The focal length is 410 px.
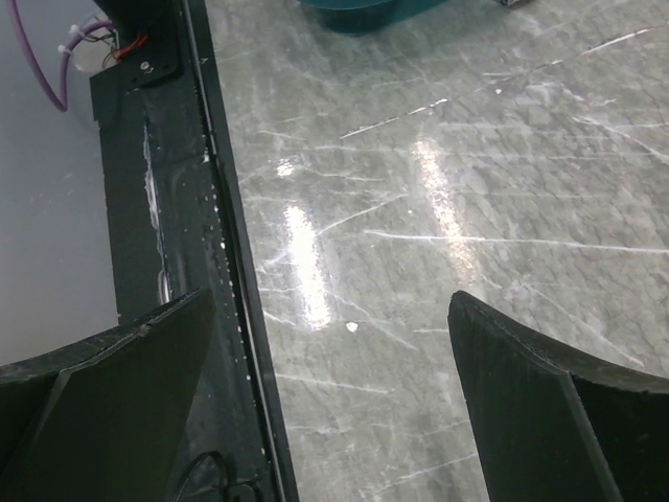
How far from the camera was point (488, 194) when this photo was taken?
0.341 metres

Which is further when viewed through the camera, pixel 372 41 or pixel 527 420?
pixel 372 41

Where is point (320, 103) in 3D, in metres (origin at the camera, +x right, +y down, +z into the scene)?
(-0.022, -0.144, 0.403)

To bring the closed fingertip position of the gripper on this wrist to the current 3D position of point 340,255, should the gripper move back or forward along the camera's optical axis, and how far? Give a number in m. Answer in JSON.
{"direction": "forward", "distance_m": 0.205}

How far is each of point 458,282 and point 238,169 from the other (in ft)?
0.763

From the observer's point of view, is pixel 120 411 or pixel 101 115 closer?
pixel 120 411

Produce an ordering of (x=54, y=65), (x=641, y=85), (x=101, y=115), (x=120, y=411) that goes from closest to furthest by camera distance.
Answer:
(x=120, y=411)
(x=641, y=85)
(x=101, y=115)
(x=54, y=65)

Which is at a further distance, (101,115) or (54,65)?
(54,65)

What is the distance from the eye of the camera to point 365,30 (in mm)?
416

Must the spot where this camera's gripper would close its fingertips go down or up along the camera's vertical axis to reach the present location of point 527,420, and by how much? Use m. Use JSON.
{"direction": "down", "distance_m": 0.018}

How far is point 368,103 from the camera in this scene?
39.1 centimetres

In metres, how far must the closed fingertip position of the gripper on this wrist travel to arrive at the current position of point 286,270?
0.216

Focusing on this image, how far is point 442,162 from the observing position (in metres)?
0.358

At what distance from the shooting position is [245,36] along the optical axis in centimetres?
45.0

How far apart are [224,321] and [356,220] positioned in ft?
0.480

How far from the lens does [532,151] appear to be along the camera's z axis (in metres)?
0.343

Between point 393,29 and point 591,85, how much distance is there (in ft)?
0.624

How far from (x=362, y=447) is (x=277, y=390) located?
0.263 feet

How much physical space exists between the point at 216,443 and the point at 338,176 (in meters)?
0.249

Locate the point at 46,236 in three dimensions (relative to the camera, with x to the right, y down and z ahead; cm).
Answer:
(-31.2, -1.3, 42.8)

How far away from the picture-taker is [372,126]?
38.3cm

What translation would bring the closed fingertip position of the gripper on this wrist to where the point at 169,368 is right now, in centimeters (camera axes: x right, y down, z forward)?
(-4.3, 1.5, -3.5)

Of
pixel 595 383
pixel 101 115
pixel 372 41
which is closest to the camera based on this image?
pixel 595 383

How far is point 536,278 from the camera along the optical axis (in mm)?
315

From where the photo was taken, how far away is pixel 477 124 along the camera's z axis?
0.361m

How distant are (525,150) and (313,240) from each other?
196mm

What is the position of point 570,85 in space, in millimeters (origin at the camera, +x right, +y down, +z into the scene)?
(197, -142, 353)
